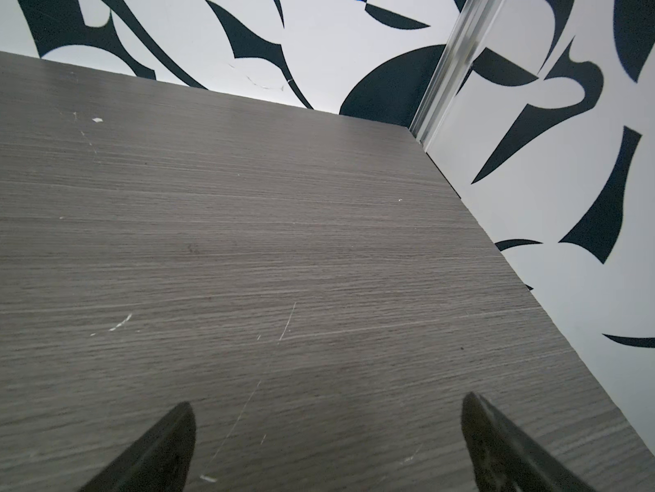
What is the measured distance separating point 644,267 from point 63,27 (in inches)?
26.58

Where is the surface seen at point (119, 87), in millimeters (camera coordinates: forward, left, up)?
(353, 260, 186)

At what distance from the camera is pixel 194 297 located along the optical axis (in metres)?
0.18

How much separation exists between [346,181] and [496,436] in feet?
0.94

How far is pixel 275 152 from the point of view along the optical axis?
33.3 cm

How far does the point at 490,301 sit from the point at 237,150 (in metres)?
0.30

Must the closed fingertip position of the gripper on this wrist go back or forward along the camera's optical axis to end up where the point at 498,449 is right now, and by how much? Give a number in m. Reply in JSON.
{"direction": "back", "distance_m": 0.022}

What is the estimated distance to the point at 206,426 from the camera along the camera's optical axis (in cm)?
14.4

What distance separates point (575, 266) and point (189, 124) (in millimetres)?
466

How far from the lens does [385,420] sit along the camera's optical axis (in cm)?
16.7

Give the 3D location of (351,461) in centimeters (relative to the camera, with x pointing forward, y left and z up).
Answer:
(15.0, -1.3, -10.9)

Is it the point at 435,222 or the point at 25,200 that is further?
the point at 435,222

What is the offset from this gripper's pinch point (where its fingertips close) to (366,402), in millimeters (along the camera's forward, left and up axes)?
(76, -22, -41)

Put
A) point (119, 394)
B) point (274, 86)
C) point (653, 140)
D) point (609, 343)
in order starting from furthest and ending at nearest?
point (274, 86) > point (609, 343) > point (653, 140) > point (119, 394)

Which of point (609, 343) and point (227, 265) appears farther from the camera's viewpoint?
point (609, 343)

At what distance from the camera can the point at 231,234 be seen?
0.23 m

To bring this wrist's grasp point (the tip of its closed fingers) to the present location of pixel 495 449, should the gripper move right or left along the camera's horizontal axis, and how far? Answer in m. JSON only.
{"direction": "right", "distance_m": 0.044}

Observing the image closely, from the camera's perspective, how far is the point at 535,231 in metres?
0.34

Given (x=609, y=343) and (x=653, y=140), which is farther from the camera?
(x=609, y=343)

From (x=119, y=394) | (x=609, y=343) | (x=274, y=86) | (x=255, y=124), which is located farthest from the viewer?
(x=274, y=86)

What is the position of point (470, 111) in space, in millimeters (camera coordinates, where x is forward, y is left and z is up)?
(418, -223, 195)

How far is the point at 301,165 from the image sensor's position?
32.7 cm

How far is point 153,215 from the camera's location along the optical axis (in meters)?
0.22

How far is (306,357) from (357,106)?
0.42m

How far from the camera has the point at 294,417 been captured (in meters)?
0.16

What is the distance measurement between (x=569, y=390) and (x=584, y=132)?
0.807ft

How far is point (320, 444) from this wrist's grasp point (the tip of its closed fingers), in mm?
77
